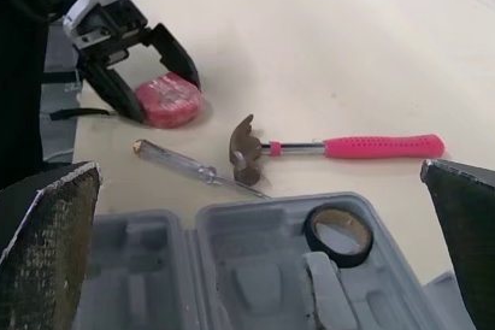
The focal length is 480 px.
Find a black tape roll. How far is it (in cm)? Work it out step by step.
Location: (330, 214)
Endpoints: (307, 215), (369, 253)
Apparent size = sqrt((369 - 307)**2 + (253 - 215)**2) = 73 px
Physical size ~ 4.4 cm
Distance from the camera = focal length * physical size / apparent size = 480 * 4.4 / 73 = 28.9 cm
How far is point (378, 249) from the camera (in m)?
0.300
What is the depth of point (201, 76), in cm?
49.0
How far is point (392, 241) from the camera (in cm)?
29.7
